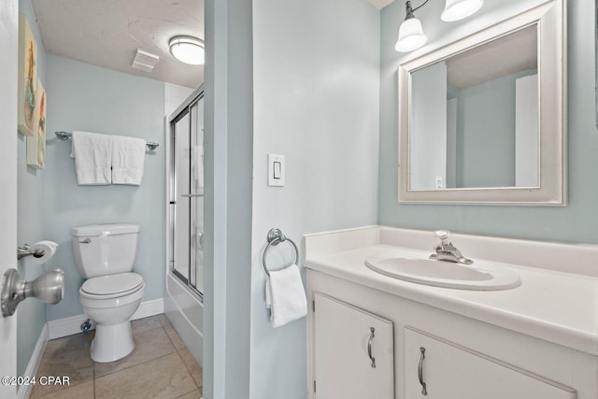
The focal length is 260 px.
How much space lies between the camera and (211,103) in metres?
1.12

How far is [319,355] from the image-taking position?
1121 millimetres

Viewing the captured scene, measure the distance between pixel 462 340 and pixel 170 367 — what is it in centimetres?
177

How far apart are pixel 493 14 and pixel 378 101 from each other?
604 millimetres

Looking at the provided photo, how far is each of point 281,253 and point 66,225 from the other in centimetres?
203

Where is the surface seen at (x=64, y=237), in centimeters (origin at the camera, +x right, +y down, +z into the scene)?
(-187, 31, 208)

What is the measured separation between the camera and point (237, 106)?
111 cm

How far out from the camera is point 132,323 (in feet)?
7.52

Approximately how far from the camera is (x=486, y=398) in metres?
0.66

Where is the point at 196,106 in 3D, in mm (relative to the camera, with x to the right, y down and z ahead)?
(-790, -714, 2016)

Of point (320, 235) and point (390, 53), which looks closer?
point (320, 235)

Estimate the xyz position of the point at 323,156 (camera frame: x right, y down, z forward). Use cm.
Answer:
(12, -21, 125)

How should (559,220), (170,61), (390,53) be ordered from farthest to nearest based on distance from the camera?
1. (170,61)
2. (390,53)
3. (559,220)

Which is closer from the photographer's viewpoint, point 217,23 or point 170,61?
point 217,23

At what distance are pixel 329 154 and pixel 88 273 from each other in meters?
2.08

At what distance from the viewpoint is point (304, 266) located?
1.18 m

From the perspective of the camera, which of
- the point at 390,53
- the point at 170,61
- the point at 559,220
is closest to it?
the point at 559,220

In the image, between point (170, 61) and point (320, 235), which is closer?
point (320, 235)

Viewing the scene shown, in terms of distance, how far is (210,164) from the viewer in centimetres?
113

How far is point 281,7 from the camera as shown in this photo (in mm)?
1087

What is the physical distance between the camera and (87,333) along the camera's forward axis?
7.01 feet

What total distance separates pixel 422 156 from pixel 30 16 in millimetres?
2340

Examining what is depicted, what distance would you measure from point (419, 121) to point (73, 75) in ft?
8.62
